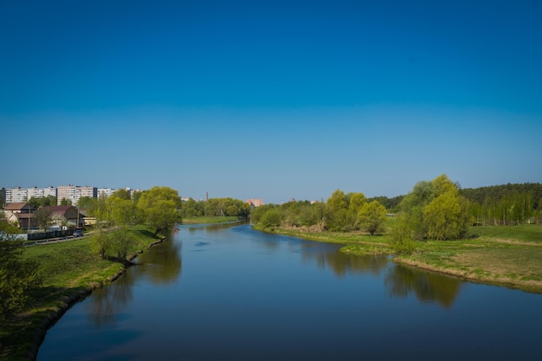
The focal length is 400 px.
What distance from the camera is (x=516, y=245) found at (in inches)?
2002

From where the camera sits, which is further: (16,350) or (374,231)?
(374,231)

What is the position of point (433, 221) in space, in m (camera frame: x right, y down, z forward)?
(24.07, 6.03, 58.84)

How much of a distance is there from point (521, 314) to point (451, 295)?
5366mm

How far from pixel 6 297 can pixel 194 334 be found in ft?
29.3

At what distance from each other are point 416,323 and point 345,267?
18.5m

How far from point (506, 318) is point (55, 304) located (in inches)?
1069

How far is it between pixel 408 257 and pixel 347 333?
25185 mm

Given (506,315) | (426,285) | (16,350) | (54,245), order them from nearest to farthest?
1. (16,350)
2. (506,315)
3. (426,285)
4. (54,245)

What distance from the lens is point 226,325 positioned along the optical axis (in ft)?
73.6

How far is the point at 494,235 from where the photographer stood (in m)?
59.2

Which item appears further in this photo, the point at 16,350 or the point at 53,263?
the point at 53,263

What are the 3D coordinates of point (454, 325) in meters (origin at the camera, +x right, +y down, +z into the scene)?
(10.37, 8.19, 22.47)

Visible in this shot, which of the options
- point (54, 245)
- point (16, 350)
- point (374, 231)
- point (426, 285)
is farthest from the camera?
point (374, 231)

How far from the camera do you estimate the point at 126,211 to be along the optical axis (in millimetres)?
71000

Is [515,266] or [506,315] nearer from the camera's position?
[506,315]

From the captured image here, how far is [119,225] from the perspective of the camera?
6788cm

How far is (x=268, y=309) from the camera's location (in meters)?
25.7

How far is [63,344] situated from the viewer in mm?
19328

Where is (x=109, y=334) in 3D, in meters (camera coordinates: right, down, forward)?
(-8.44, 8.06, 20.75)

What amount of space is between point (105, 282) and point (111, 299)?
16.3 ft

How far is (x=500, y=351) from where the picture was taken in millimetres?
18703

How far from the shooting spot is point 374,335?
20922 mm
